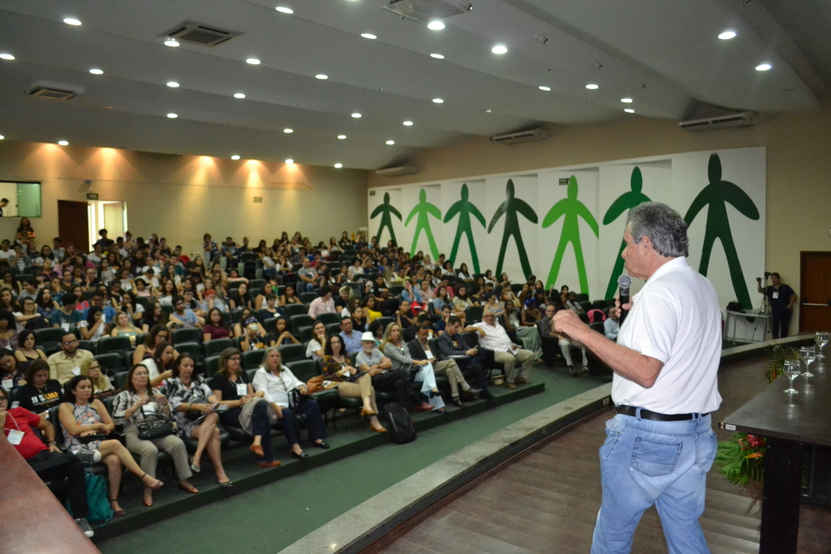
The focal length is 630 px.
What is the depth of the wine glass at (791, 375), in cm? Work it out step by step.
Opposite edges: (790, 360), (790, 395)
Actual span: about 18.4 cm
Span in the image = 395 - 360 = 35 px
Depth = focal length * actual span / span in the image = 630 * 18.4 / 35 = 331.2 cm
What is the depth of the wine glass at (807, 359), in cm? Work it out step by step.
Opposite edges: (806, 346), (810, 377)
Actual span: about 18.2 cm
Span in the image = sqrt((810 - 806)^2 + (377 - 346)^2) = 31 px
Depth = focal length * actual span / span in the image = 630 * 18.2 / 31 = 369.9 cm
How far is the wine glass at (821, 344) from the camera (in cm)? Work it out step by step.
Opposite edges: (821, 331), (821, 358)
Actual span: about 19.2 cm
Span in the image = 358 - 331 = 27 px
Depth = focal length * actual span / span in the image = 630 * 19.2 / 27 = 448.0 cm
